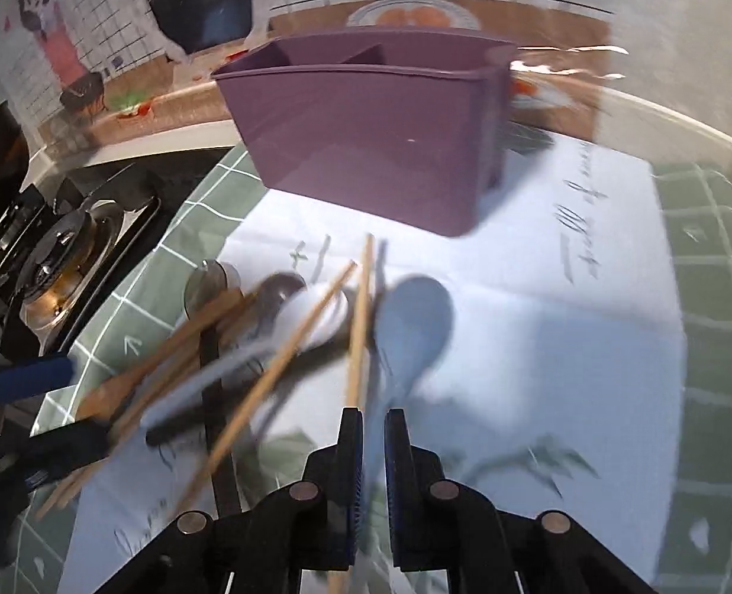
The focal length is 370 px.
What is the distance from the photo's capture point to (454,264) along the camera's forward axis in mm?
201

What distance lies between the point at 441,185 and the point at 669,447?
0.179 m

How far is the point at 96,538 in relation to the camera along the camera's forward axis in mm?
132

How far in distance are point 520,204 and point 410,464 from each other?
0.193m

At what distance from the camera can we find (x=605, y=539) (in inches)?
4.09

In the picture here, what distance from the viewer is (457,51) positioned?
0.591 ft

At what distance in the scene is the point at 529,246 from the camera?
200mm

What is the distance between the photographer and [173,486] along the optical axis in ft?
0.495

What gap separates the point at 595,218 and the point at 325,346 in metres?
0.191

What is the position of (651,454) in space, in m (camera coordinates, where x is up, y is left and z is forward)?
(-0.070, -0.133, 0.119)

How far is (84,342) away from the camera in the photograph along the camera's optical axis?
0.201 metres

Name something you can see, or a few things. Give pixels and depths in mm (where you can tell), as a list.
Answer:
- mat (718, 278)
- wooden chopstick (355, 337): 177 mm
- blue spoon (413, 317): 184 mm

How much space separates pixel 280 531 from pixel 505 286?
16.5 cm

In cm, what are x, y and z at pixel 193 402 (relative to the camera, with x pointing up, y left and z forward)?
(-5.2, 8.9, 16.6)

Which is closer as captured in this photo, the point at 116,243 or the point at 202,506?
the point at 202,506

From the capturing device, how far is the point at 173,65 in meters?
0.358

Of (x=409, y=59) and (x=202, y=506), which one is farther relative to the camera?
(x=409, y=59)

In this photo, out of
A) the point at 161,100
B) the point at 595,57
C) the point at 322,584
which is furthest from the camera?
the point at 161,100
